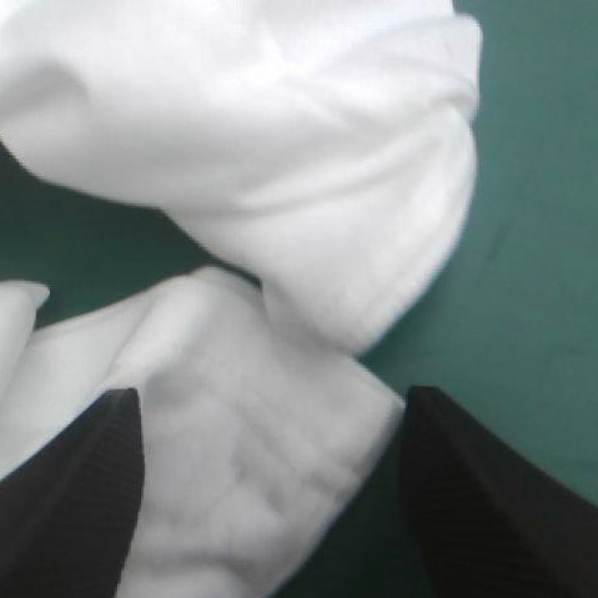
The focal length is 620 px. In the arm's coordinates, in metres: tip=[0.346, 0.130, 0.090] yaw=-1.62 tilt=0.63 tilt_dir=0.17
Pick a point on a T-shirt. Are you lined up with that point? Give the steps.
T-shirt: at (237, 124)
Where the gripper would land if it went straight down: (270, 432)
Error right in the picture ~ -0.002 m
Error up in the picture ~ 0.051 m
Picture right, in the arm's axes = (cos(yaw), sin(yaw)) = (cos(-1.62), sin(-1.62)) = (-0.049, -0.999)
Picture up, in the arm's axes = (-sin(yaw), cos(yaw)) = (0.999, -0.049)
Move = error right * picture right + error up * picture up = -0.002 * (-0.049, -0.999) + 0.051 * (0.999, -0.049) = (0.051, -0.001) m
New position = tip + move = (0.346, 0.130) + (0.051, -0.001) = (0.397, 0.129) m
Length of the move = sqrt(0.051**2 + (-0.001)**2) = 0.051 m
Lined up (within 0.02 m)? 0.051 >= 0.02, so no
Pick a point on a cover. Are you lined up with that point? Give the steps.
Cover: at (132, 144)
Where the gripper would land if it went straight down: (270, 432)
Error right in the picture ~ -0.019 m
Error up in the picture ~ 0.047 m
Picture right, in the arm's axes = (cos(yaw), sin(yaw)) = (cos(-1.62), sin(-1.62)) = (-0.049, -0.999)
Picture up, in the arm's axes = (-sin(yaw), cos(yaw)) = (0.999, -0.049)
Move = error right * picture right + error up * picture up = -0.019 * (-0.049, -0.999) + 0.047 * (0.999, -0.049) = (0.048, 0.017) m
New position = tip + move = (0.346, 0.130) + (0.048, 0.017) = (0.394, 0.147) m
Length of the move = sqrt(0.048**2 + 0.017**2) = 0.051 m
Lined up (within 0.02 m)? 0.051 >= 0.02, so no
